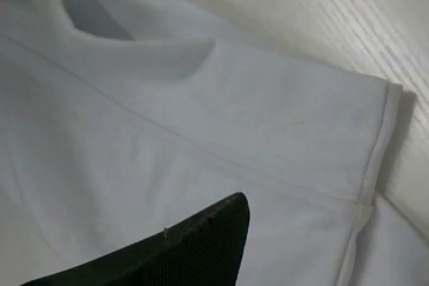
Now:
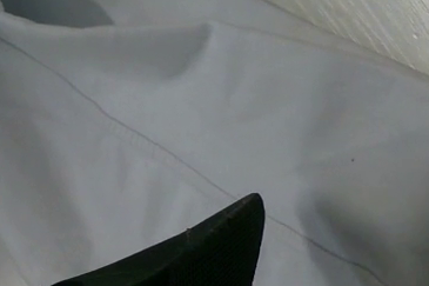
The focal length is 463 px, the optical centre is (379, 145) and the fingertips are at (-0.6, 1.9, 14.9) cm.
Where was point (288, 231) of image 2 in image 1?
[260, 172]
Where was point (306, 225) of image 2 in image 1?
[271, 168]
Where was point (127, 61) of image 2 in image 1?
[149, 69]
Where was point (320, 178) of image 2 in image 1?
[282, 134]
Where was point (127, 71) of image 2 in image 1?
[148, 75]
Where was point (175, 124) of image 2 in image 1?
[180, 111]
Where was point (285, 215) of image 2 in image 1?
[257, 164]
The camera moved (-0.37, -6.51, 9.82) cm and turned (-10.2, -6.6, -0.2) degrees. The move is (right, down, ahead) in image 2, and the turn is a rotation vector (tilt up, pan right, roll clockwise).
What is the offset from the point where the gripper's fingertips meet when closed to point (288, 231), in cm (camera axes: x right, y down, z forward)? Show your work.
Same point in image 1: (260, 172)
Lens distortion: small
With the camera's turn undone = (260, 172) rotated by (10.2, 6.6, 0.2) degrees = (315, 89)
Disparity in y = 89 - 231 = -142 px
Pixels from centre = 89 - 145 = -56 px
Depth = (focal length * move down - pixels from centre * move ahead) / disparity = (463 * (-6.51) - (-56) * 9.82) / (-142) = (-3014.13 - (-549.92)) / (-142) = -2464.21 / (-142) = 17.4 cm
Right of the camera = (x - centre x) * depth / focal length = (288 - 379) * 17.4 / 463 = -3.4 cm
Down from the camera = (y - centre y) * depth / focal length = (231 - 145) * 17.4 / 463 = 3.2 cm
Offset = (right, down, depth) - fingertips = (-3.4, 3.2, 17.4) - (-0.6, 1.9, 14.9) = (-2.8, 1.3, 2.5) cm
If I closed now, would that point be between the fingertips? no
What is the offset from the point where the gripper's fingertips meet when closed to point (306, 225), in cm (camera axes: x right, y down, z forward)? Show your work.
Same point in image 1: (271, 168)
Lens distortion: small
With the camera's turn undone = (271, 168) rotated by (10.2, 6.6, 0.2) degrees = (326, 85)
Disparity in y = 85 - 225 = -140 px
Pixels from centre = 85 - 145 = -60 px
Depth = (focal length * move down - pixels from centre * move ahead) / disparity = (463 * (-6.51) - (-60) * 9.82) / (-140) = (-3014.13 - (-589.2)) / (-140) = -2424.93 / (-140) = 17.3 cm
Right of the camera = (x - centre x) * depth / focal length = (306 - 379) * 17.3 / 463 = -2.7 cm
Down from the camera = (y - centre y) * depth / focal length = (225 - 145) * 17.3 / 463 = 3.0 cm
Offset = (right, down, depth) - fingertips = (-2.7, 3.0, 17.3) - (-0.6, 1.9, 14.9) = (-2.1, 1.1, 2.4) cm
If I closed now, would that point be between the fingertips? no
